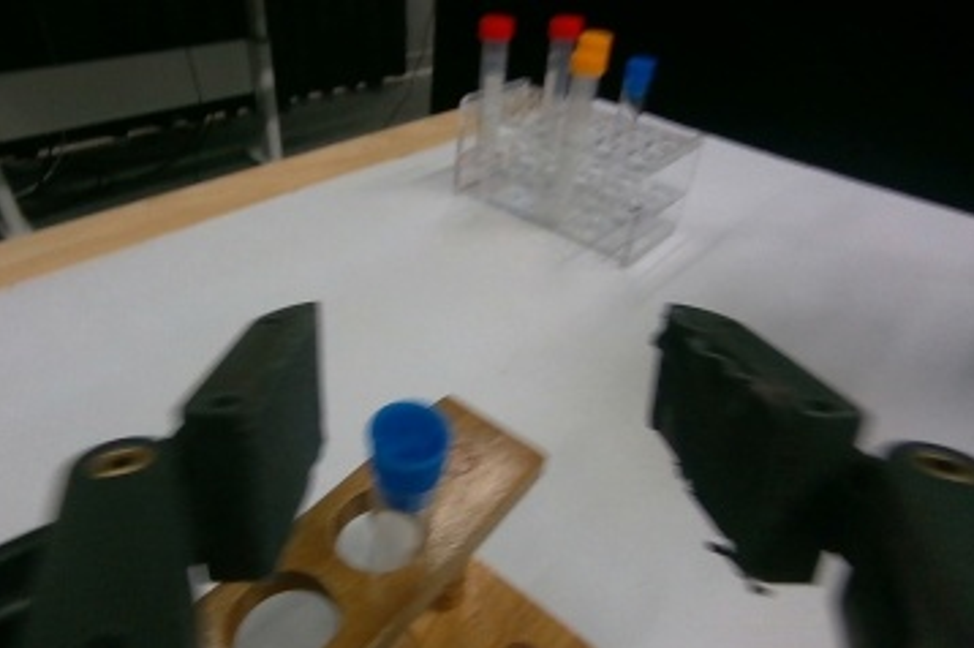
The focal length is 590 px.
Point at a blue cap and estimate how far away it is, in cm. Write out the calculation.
Pixel: (409, 426)
Endpoints: (409, 401), (409, 510)
Span in the image = 510 - 401 = 109 px
True span ~ 2.2 cm
Distance from the camera = focal length * true span / span in the image = 590 * 2.2 / 109 = 11.9 cm
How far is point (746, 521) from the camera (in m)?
0.074
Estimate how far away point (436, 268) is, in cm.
38.6
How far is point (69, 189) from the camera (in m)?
1.738
